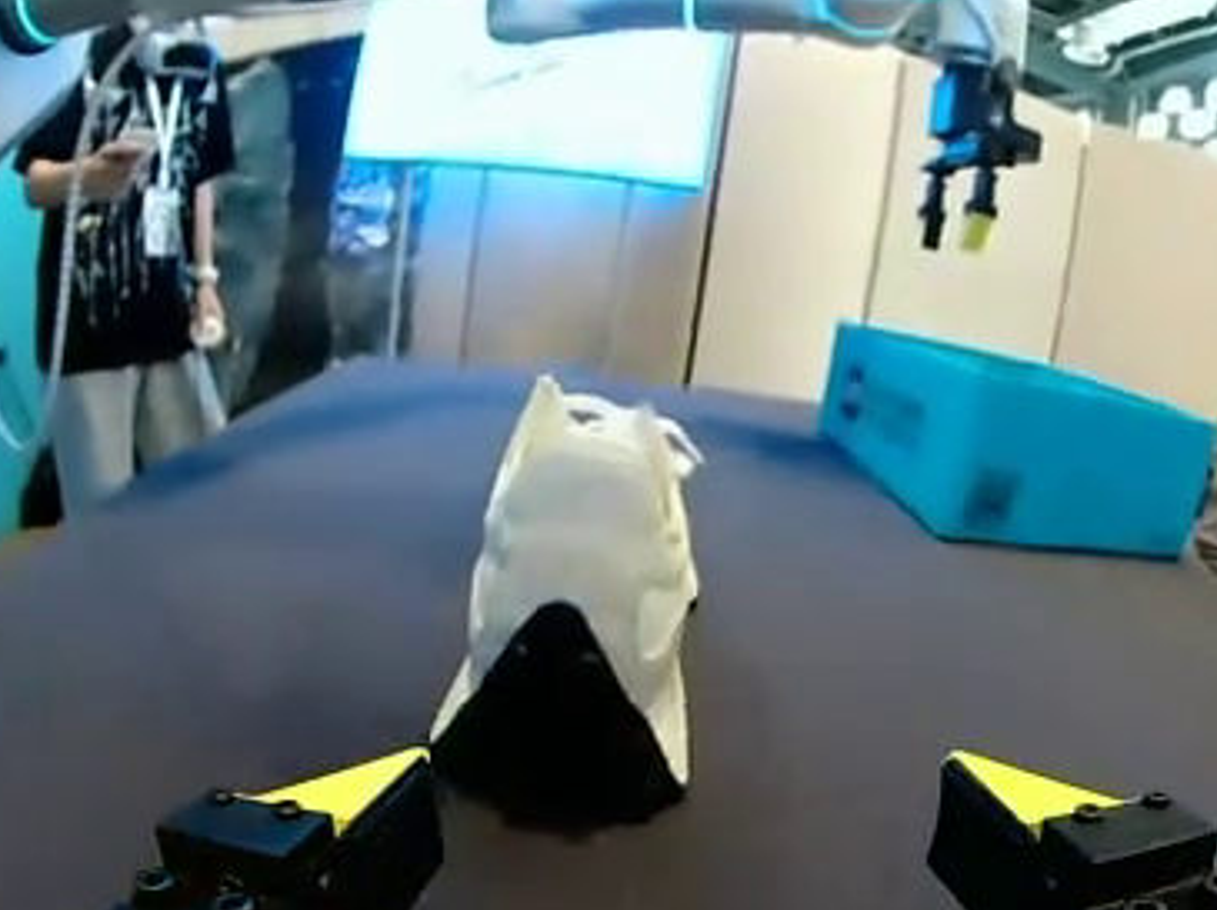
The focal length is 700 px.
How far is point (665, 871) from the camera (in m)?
0.199
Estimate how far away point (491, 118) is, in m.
1.653
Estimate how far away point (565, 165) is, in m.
1.737
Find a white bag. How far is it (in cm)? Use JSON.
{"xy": [571, 595], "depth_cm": 19.4}
